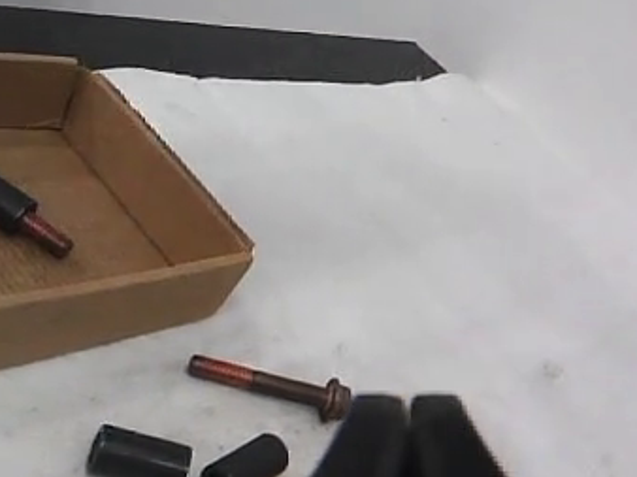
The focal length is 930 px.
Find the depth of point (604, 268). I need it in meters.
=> Depth: 0.722 m.
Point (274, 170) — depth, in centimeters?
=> 58.9 cm or so.
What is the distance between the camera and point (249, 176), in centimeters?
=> I'd estimate 56.8 cm.
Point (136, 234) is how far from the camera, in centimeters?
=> Estimated at 46.8 cm.
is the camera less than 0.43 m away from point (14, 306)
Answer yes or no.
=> Yes
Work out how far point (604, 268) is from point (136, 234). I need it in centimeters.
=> About 40.5 cm, straight-line.
